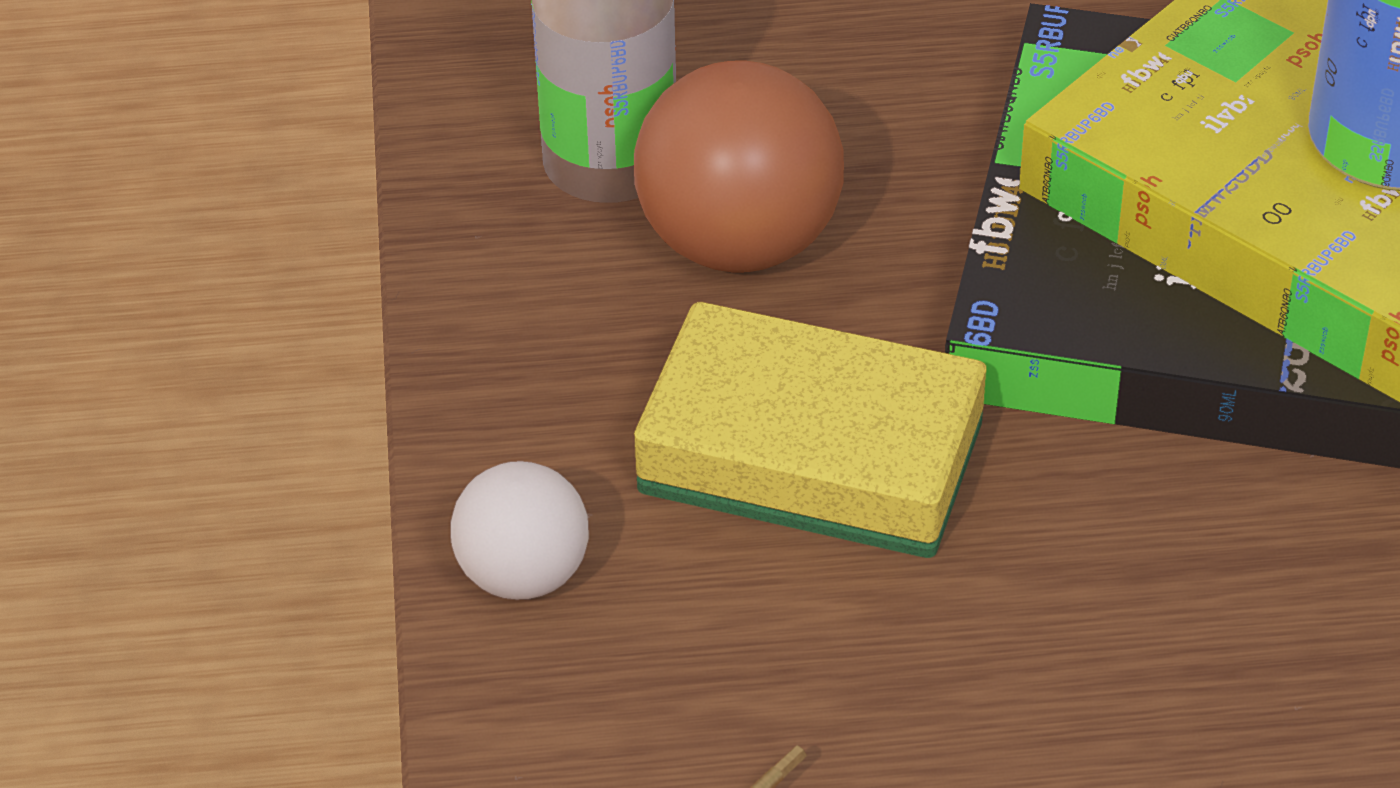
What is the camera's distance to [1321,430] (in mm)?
945

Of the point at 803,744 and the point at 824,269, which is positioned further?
the point at 824,269

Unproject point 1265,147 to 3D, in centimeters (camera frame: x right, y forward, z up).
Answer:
(17.4, 97.2, 7.6)

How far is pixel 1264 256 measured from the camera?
94.0 centimetres

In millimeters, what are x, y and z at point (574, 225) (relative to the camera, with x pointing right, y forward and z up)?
(-41, 1029, 55)

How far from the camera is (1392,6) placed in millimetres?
905

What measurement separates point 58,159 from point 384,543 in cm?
45.4

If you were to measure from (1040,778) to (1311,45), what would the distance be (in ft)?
0.90

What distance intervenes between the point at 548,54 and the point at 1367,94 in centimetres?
25.6

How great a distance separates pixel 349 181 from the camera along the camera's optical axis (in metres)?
2.26

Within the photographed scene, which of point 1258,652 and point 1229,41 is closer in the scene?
point 1258,652

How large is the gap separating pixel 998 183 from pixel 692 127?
0.342 feet

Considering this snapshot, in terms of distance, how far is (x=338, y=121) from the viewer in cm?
230.2

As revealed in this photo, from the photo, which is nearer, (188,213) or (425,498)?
(425,498)

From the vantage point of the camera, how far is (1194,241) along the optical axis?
958mm

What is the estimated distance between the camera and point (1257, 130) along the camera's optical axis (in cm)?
97.7

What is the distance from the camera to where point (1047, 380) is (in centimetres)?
95.7
